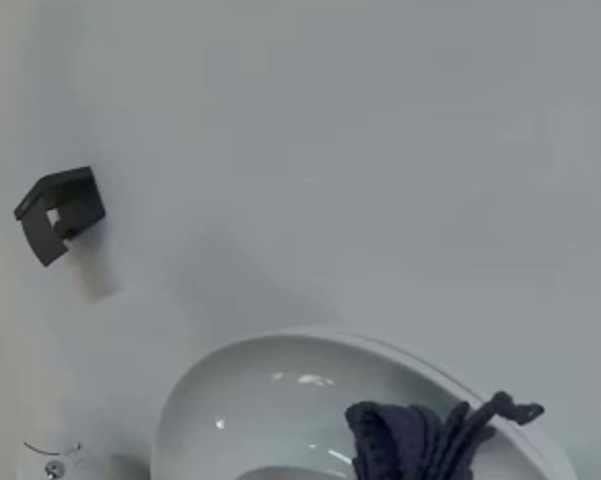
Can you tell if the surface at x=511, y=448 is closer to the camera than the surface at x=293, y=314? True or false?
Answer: true
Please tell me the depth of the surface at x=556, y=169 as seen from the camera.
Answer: The surface at x=556, y=169 sits about 30.9 centimetres away.
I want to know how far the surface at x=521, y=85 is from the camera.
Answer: Maybe 31.4 centimetres.
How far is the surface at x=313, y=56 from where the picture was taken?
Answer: 41.2 centimetres, roughly.
